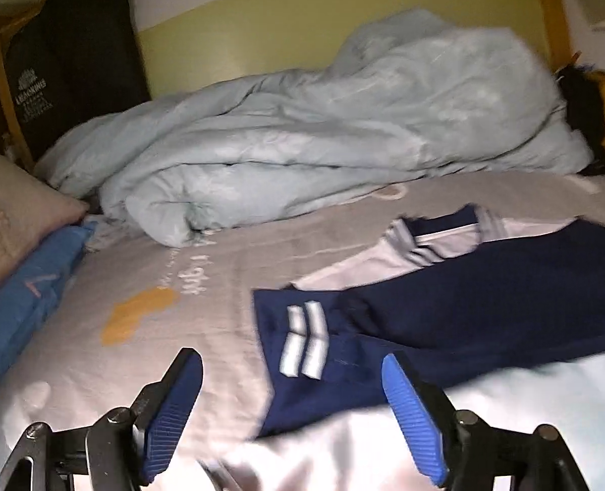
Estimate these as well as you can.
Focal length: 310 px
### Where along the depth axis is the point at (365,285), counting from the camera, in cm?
34.2 cm

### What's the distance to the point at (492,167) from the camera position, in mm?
552 mm

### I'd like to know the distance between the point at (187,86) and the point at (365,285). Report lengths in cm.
79.5 cm

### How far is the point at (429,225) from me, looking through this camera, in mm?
427 mm

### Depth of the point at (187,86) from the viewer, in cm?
78.6 cm

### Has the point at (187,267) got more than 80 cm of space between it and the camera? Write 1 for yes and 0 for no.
0

